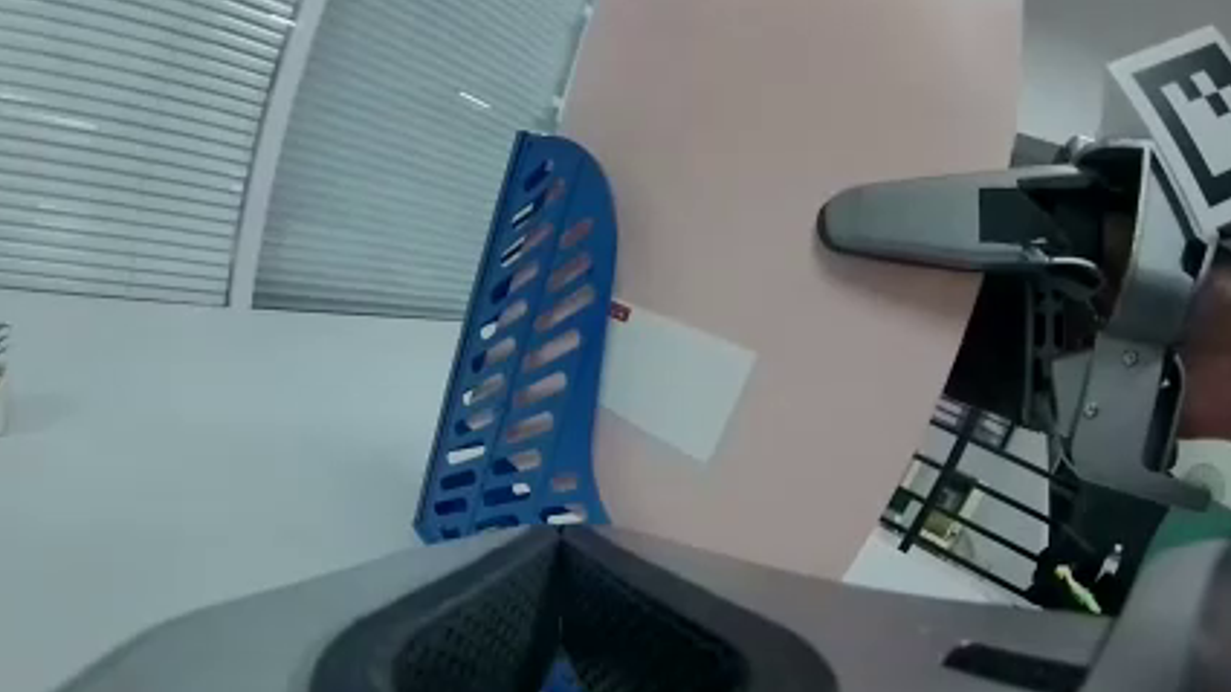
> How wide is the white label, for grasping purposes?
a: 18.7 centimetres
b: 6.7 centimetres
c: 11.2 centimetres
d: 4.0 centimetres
b
